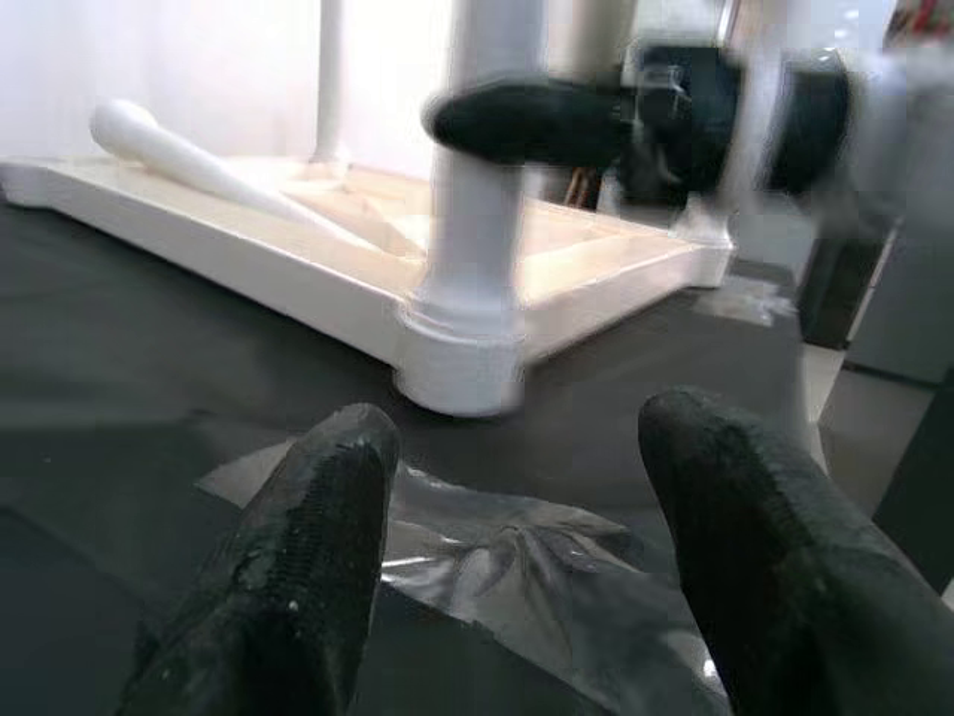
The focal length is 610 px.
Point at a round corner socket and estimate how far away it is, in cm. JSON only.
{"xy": [462, 376], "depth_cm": 25.4}
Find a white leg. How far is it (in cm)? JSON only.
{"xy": [462, 342], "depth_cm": 24.8}
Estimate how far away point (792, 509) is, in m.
0.064
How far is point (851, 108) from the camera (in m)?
0.211
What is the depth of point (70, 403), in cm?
22.9
